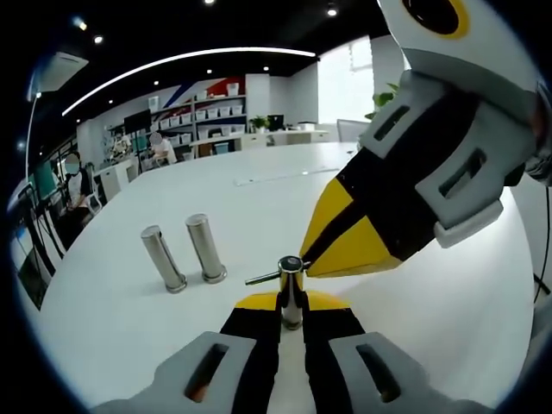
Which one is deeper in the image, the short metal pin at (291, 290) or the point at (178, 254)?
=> The farther one is the point at (178, 254).
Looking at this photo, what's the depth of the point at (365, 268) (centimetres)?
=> I'd say 6.9 centimetres.
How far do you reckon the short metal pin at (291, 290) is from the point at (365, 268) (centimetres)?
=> Somewhere around 4.7 centimetres.
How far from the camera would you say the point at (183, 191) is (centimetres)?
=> Somewhere near 39.5 centimetres.
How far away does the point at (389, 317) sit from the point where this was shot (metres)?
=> Its depth is about 0.113 metres.
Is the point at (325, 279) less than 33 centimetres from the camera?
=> Yep.
